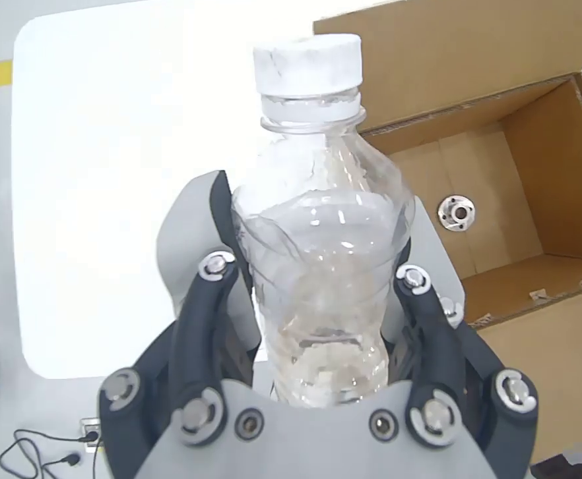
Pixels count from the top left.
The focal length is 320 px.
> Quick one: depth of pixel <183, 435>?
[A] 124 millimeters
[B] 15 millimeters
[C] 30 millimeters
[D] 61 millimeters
[D] 61 millimeters
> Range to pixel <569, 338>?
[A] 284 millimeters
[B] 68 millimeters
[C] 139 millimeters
[A] 284 millimeters
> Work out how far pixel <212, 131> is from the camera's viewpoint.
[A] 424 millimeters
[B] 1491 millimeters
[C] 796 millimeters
[A] 424 millimeters
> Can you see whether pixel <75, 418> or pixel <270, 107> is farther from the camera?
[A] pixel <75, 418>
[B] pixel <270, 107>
[A] pixel <75, 418>
